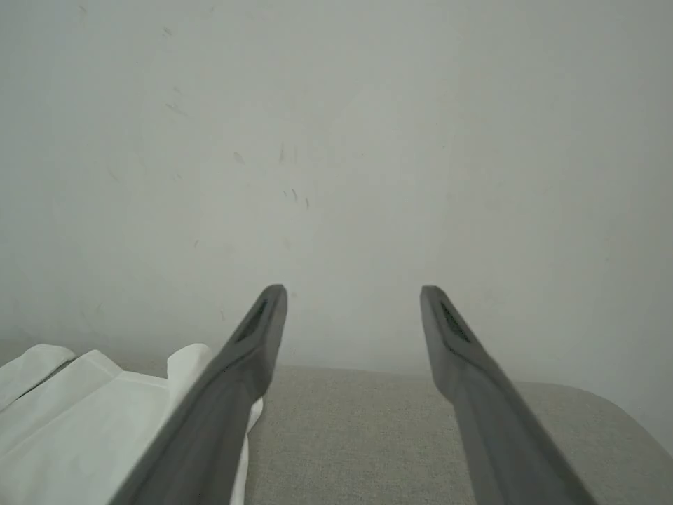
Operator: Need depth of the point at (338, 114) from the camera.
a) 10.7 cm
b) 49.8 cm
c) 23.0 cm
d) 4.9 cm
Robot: b)
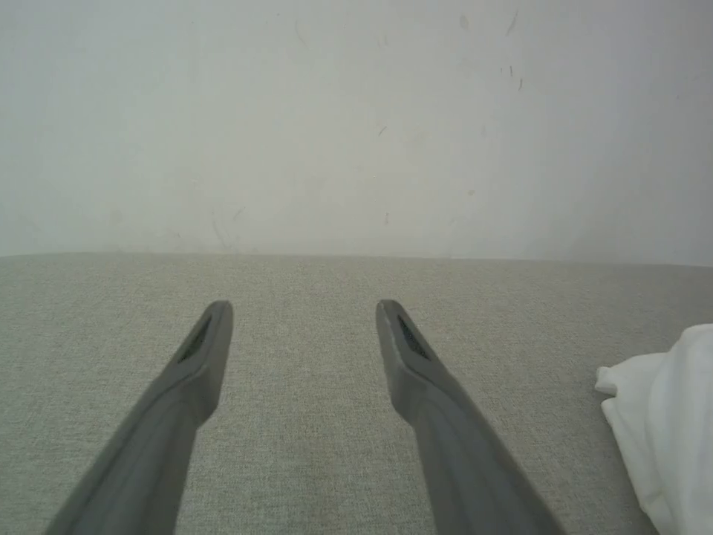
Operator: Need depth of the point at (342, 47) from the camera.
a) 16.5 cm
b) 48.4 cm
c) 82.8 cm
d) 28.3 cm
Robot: b)
